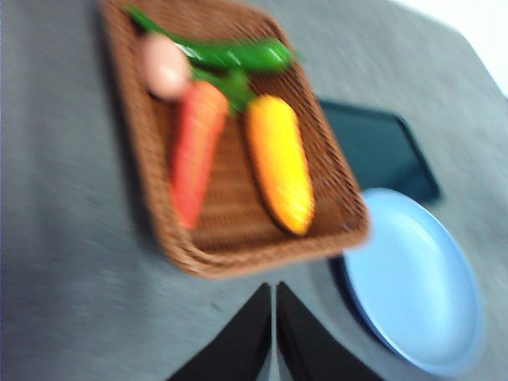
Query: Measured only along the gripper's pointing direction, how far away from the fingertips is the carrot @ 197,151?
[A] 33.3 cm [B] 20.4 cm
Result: [B]
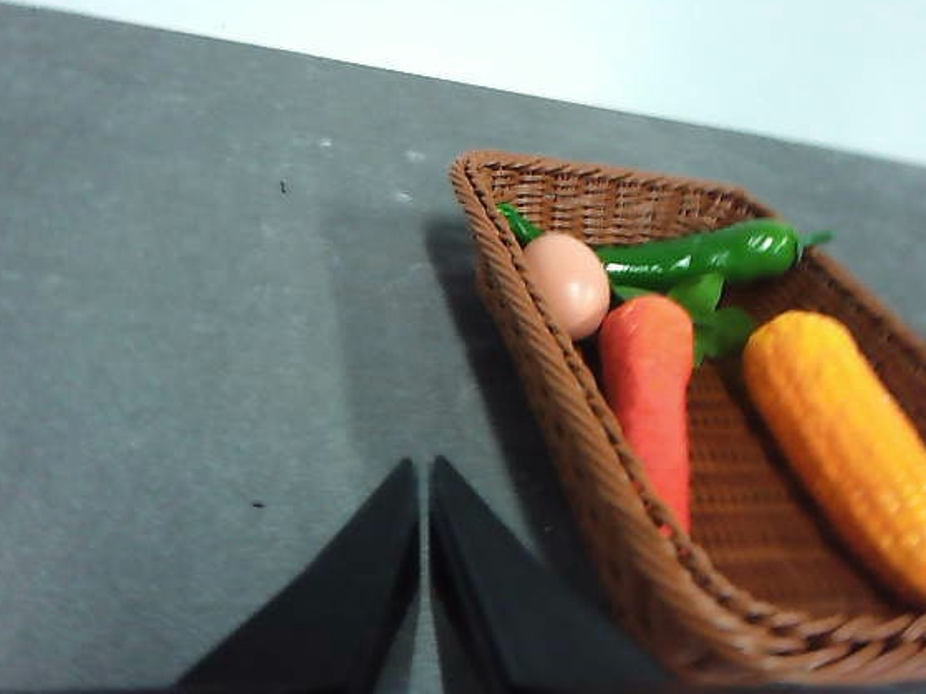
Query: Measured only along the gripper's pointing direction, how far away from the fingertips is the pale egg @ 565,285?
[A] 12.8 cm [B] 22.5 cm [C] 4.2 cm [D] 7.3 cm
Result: [B]
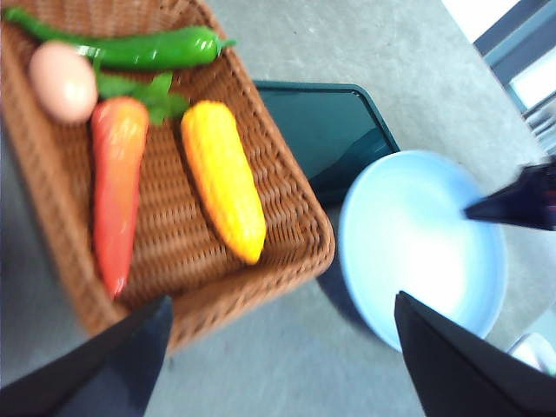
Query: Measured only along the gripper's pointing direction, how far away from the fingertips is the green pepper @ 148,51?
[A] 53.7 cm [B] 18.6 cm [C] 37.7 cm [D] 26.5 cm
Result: [D]
